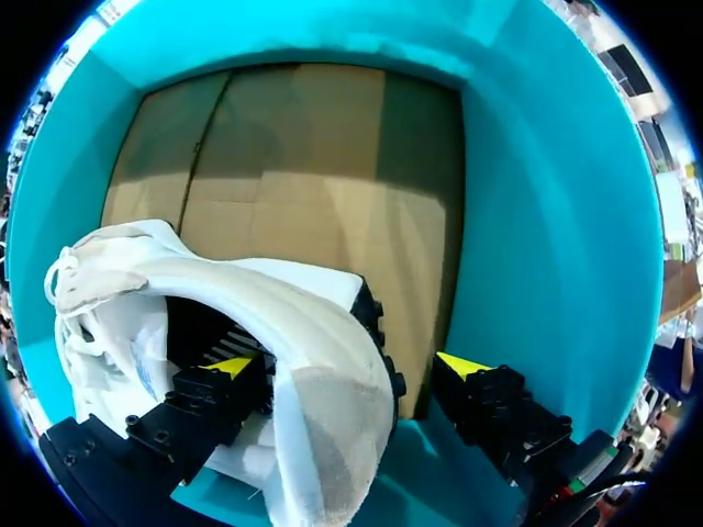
How far is point x=477, y=172 from where the picture was taken (inches)? Reply in plain English. Answer: Looks like 5.2 in.
Can you measure point x=493, y=93 to point x=528, y=311 (inches)? Reply in plain English. Answer: That's roughly 5.4 in.
How far off is point x=365, y=244 from whoever took this picture (inches)? Reply in plain English. Answer: 5.8 in, roughly.
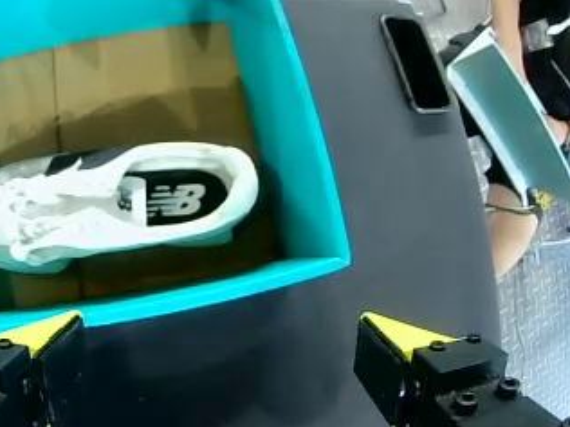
How far is point x=163, y=245 from where the picture was taken (inches)? Reply in plain English. Answer: Looks like 14.1 in.
Can you measure point x=395, y=292 to point x=390, y=384 (inches)? Reply in plain English. Answer: That's roughly 14.6 in.
How far off is point x=372, y=2 from whoever took this picture (inches)? Reply in plain English. Answer: 19.5 in, roughly.
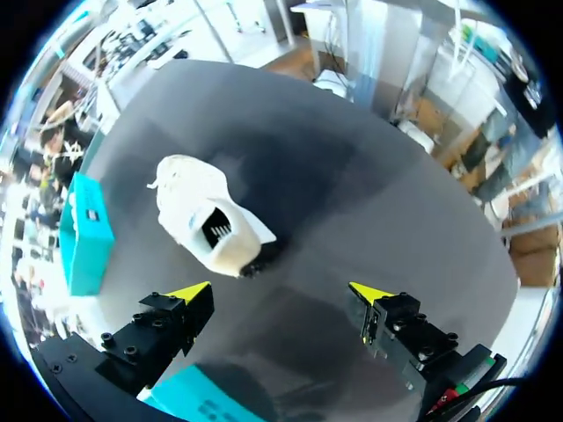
How far is point x=339, y=337 from where the picture was taken (inches)? Reply in plain English. Answer: Looks like 9.5 in.
Can you measure point x=252, y=92 to point x=308, y=129 (inches)? Reply in plain English. Answer: That's roughly 7.3 in.
How far off is point x=281, y=277 from whoever took this picture (inches)? Reply in plain English. Answer: 11.1 in, roughly.
